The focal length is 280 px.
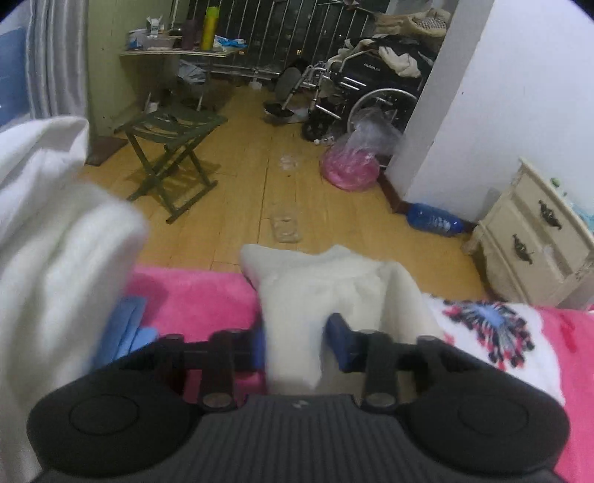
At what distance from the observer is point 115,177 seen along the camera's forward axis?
91.6 centimetres

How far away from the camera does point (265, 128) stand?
1.537m

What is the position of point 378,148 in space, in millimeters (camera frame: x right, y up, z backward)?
(376, 499, -1254)

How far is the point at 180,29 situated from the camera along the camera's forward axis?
95.4cm

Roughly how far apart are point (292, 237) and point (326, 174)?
0.485m

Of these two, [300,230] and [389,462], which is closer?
[389,462]

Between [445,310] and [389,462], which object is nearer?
[389,462]

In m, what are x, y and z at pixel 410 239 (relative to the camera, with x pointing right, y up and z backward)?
(0.474, 0.048, -1.132)

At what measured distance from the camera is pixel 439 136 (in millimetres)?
986

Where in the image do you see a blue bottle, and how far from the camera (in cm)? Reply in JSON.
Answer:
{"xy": [434, 219], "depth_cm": 120.2}

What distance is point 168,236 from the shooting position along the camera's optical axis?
805 mm

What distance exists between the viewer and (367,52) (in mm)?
1138

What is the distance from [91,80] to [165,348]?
144.9 cm

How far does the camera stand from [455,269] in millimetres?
1081

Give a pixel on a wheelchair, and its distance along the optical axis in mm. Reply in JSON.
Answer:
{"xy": [356, 86], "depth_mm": 1282}

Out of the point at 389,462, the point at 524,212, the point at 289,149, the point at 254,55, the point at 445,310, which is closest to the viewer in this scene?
the point at 389,462

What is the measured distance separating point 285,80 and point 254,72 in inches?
39.62

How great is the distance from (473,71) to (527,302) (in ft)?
3.046

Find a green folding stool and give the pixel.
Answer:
[170,149]

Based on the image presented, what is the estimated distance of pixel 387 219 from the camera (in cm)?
118.3

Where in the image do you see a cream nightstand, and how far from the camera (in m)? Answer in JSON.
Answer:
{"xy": [530, 237], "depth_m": 0.809}

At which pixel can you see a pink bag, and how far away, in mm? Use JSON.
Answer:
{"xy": [350, 164], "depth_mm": 1227}

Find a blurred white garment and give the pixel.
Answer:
(56,223)
